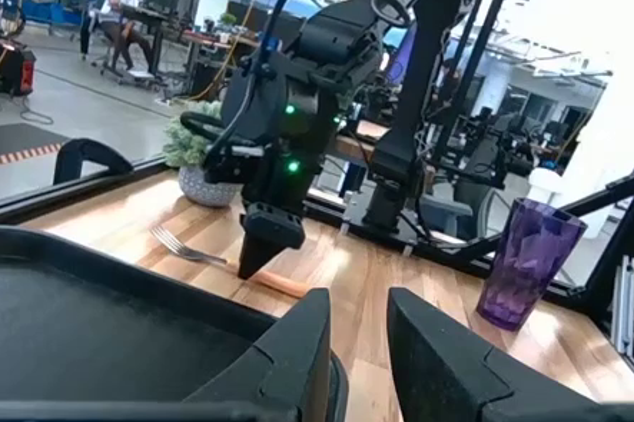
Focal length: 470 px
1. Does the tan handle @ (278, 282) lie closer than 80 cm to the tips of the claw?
yes
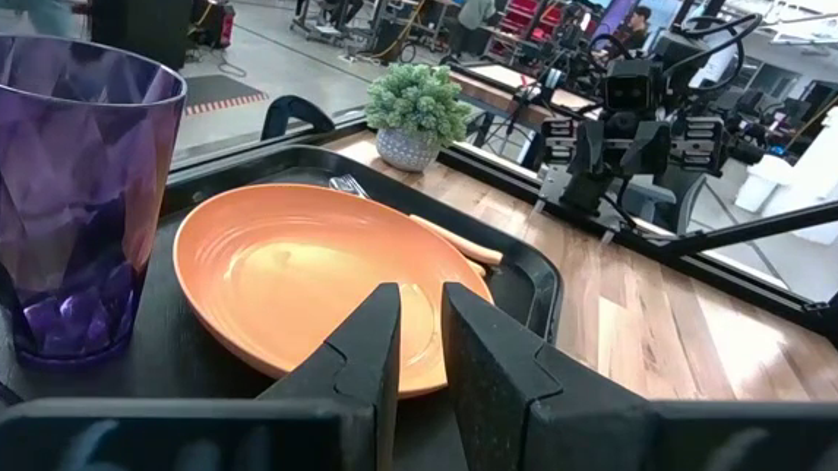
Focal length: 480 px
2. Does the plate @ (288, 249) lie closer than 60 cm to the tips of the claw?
yes
